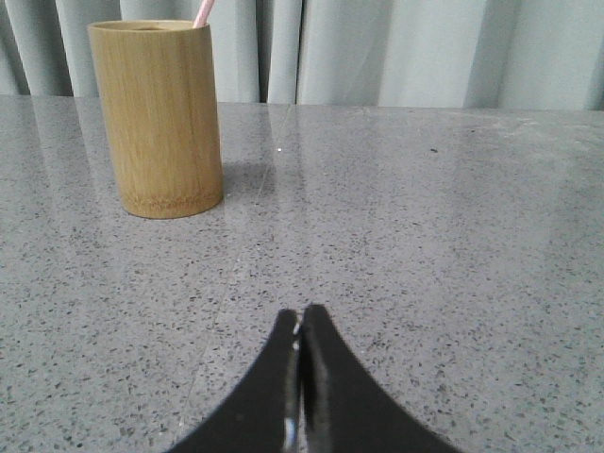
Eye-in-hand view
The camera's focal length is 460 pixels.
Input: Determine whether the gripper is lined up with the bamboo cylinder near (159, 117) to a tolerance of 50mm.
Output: No.
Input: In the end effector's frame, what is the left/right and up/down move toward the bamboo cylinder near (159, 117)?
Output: Left 9.5cm, up 2.4cm.
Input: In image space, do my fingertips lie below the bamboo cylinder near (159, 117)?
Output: Yes.
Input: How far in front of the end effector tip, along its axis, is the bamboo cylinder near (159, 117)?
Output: About 20.9cm.
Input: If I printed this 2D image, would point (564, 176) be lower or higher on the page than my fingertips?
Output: Higher.
